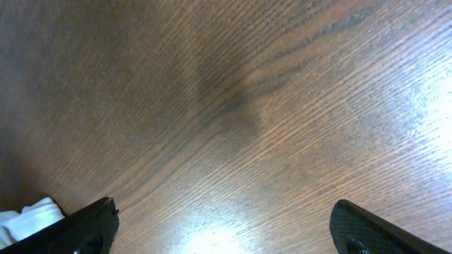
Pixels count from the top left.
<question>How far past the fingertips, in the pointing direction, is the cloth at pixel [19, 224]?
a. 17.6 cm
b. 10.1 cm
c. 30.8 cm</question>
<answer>b.</answer>
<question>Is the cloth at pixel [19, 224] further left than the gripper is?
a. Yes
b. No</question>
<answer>a.</answer>
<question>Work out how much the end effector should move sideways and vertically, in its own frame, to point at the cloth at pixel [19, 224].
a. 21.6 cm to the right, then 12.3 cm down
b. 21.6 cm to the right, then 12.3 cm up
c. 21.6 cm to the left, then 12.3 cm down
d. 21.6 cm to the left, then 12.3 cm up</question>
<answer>c.</answer>
